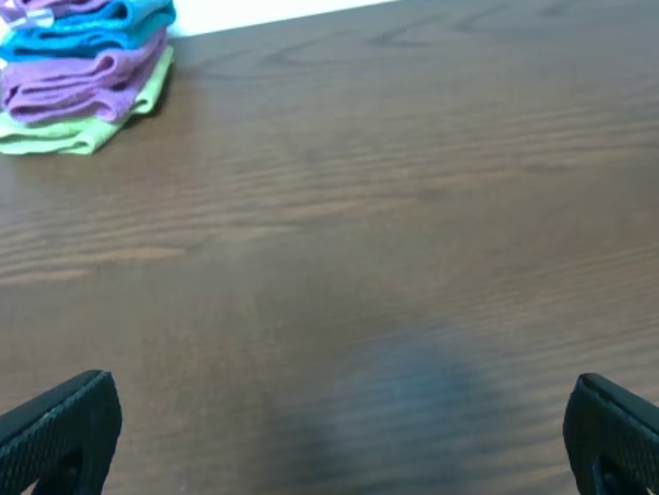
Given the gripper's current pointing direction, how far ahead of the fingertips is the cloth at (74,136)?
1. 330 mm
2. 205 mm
1.
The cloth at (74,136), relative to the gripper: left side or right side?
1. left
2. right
1.
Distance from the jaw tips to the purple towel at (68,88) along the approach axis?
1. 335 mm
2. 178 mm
1.
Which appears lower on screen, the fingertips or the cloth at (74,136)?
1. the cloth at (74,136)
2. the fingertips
2.
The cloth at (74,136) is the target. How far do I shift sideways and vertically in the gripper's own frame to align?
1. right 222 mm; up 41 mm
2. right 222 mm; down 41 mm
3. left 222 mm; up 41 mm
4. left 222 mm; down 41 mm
4.
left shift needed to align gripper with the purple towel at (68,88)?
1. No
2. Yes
2.
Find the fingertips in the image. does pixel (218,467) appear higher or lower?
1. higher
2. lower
2.
